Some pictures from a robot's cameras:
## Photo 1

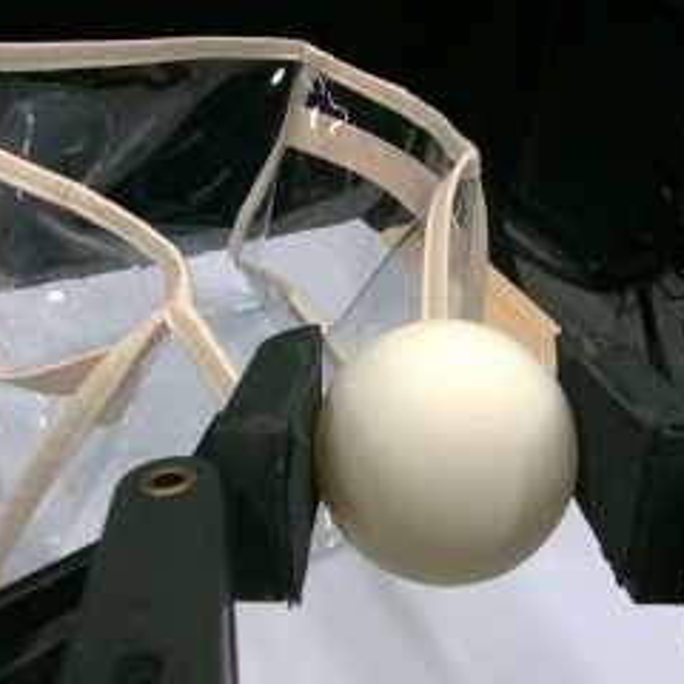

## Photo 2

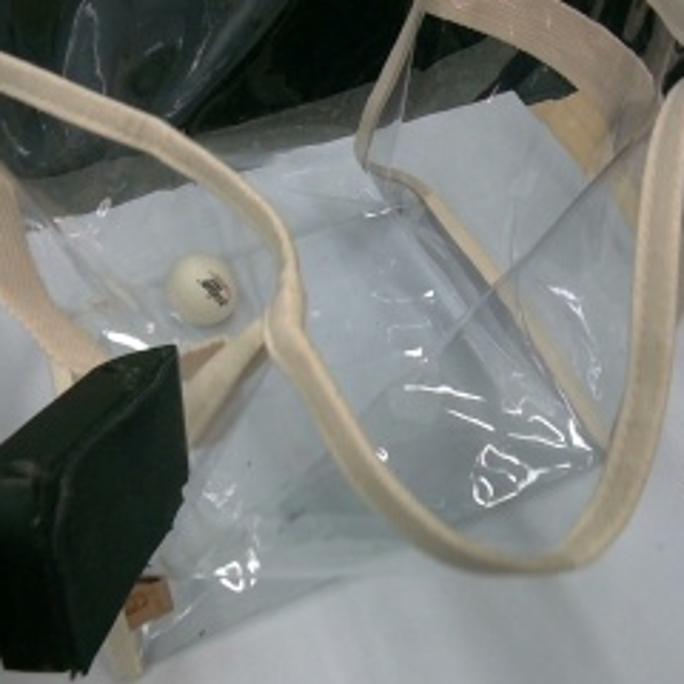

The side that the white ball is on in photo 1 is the right.
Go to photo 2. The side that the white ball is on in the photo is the left.
